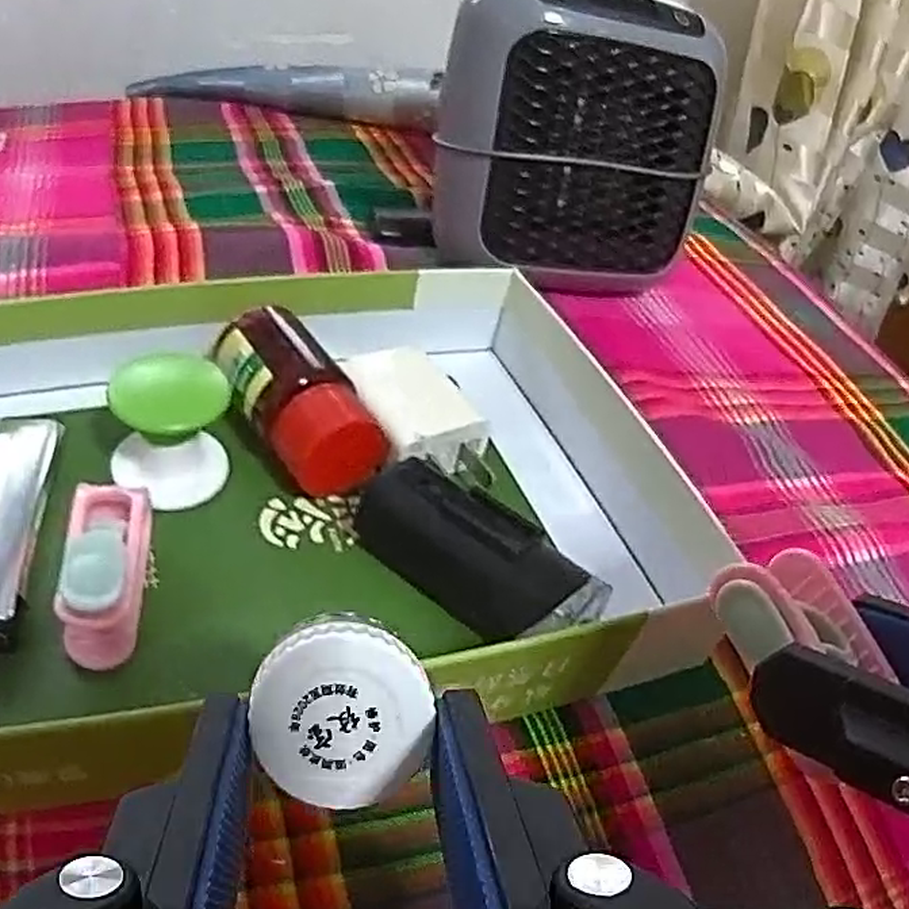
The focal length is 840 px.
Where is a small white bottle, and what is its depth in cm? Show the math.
Position in the image: (336, 713)
Endpoints: (272, 782), (406, 648)
Apparent size = √((406 − 272)² + (782 − 648)²) = 190 px
Actual size ≈ 2.7 cm
Depth = focal length × actual size ÷ apparent size = 840 × 2.7 ÷ 190 = 11.9 cm
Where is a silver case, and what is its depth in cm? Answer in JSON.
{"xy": [4, 524], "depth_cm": 20.4}
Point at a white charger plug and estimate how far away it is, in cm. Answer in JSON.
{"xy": [417, 402], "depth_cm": 24.2}
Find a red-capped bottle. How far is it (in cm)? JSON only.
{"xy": [309, 395], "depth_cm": 22.3}
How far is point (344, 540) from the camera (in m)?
0.227
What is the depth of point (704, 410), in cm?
29.3
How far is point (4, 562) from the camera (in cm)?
19.5
